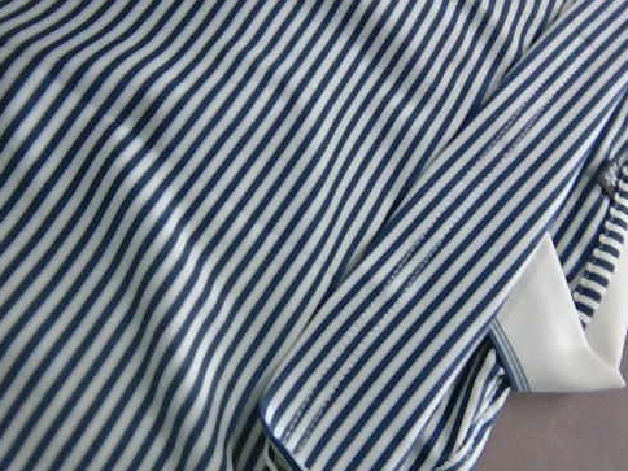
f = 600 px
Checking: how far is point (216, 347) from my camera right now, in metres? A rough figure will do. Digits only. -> 0.19
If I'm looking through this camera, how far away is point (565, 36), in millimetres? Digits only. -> 258
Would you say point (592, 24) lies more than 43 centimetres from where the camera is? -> Nope
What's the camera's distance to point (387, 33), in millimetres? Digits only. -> 238
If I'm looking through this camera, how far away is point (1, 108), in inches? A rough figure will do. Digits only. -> 7
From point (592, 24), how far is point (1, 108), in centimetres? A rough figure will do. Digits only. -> 24
